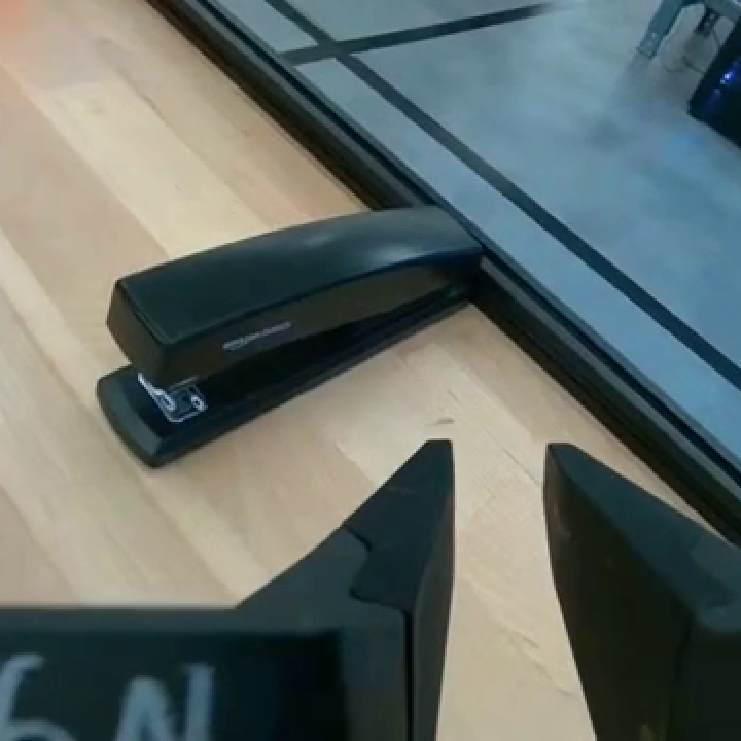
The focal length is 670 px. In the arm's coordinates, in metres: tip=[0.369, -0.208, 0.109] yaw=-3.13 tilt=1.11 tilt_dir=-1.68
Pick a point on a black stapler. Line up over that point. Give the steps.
Black stapler: pixel (276, 309)
Spot straight below the gripper: (370, 695)
Gap right in the image ≈ -0.047 m
Gap up in the image ≈ 0.095 m
Image right, in the arm's axes = (cos(yaw), sin(yaw)) = (cos(-3.13), sin(-3.13)) = (-1.000, -0.012)
Image up, in the arm's axes = (-sin(yaw), cos(yaw)) = (0.012, -1.000)
Move = gap right · image right + gap up · image up = -0.047 · (-1.000, -0.012) + 0.095 · (0.012, -1.000) = (0.048, -0.094) m
Goal = tip + move = (0.369, -0.208) + (0.048, -0.094) = (0.417, -0.302) m
Distance to move = √(0.048² + (-0.094)²) = 0.106 m
Lined up before moving (within 0.02 m)? 0.106 ≥ 0.02, so no
